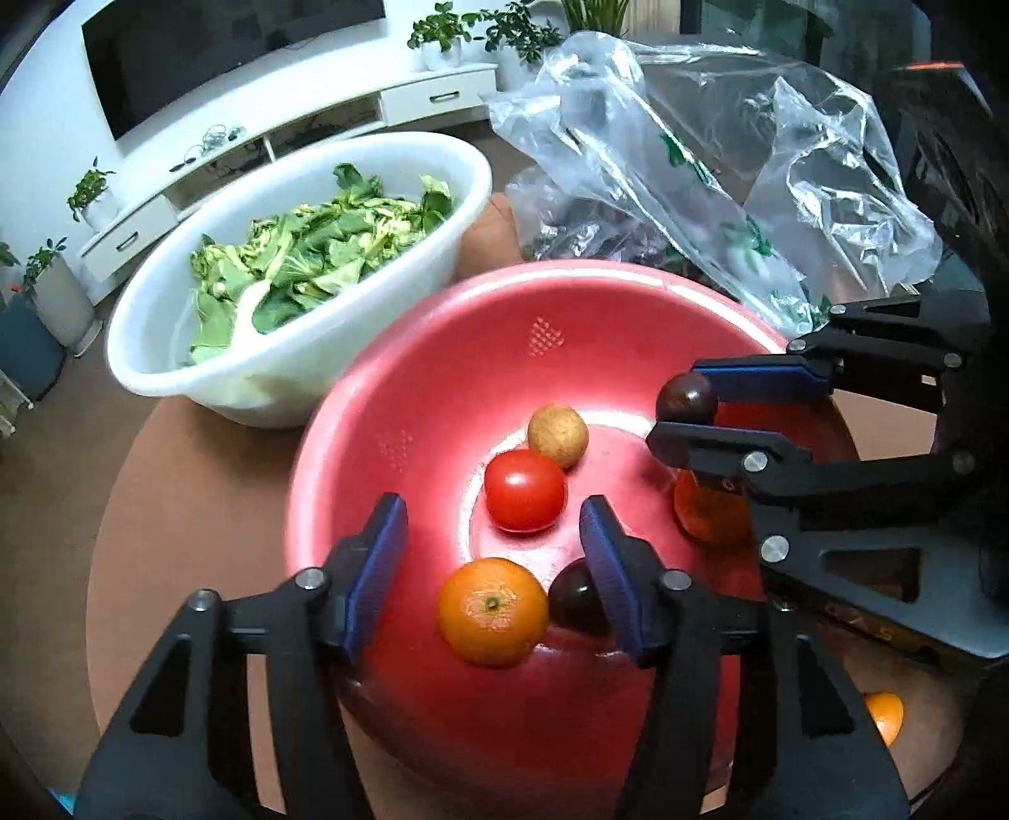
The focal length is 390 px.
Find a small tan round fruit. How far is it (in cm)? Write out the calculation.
Position in the image: (558, 436)
Edges: (531, 416), (585, 450)
Span in the image = √((585 - 531)² + (450 - 416)²) = 64 px
Actual span ≈ 2.6 cm
Depth = focal length × actual span / span in the image = 390 × 2.6 / 64 = 15.8 cm
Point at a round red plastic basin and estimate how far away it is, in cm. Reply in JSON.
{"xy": [404, 404], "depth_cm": 14.1}
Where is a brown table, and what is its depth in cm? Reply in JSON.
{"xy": [189, 517], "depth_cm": 16.2}
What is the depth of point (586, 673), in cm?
11.3
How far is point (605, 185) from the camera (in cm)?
16.3
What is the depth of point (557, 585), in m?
0.122
